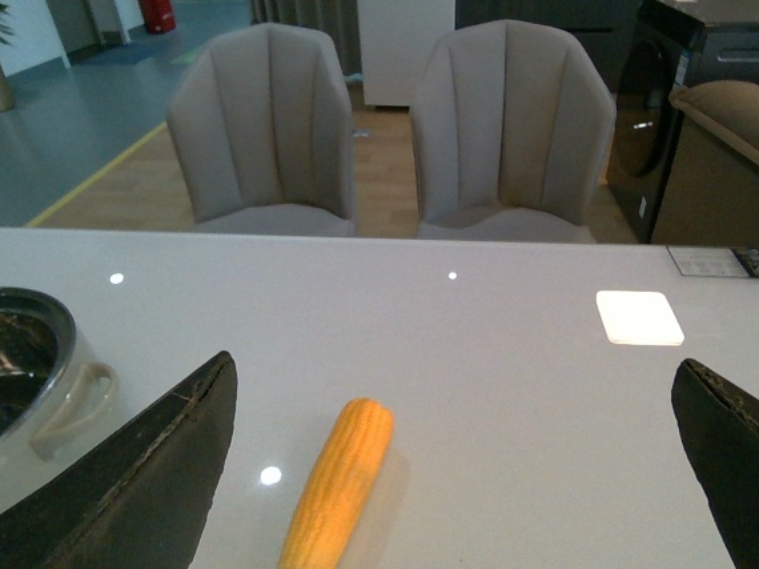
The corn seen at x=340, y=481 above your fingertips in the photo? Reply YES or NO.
NO
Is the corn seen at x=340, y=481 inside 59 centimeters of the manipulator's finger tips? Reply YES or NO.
YES
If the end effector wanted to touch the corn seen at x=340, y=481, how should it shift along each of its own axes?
left by 63 millimeters, down by 287 millimeters, forward by 191 millimeters
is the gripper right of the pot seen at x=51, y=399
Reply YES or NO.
YES
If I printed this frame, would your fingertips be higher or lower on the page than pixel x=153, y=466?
higher
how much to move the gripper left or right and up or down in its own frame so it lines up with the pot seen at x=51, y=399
left by 262 millimeters, down by 204 millimeters
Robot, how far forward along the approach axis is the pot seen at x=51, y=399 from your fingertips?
193 millimeters
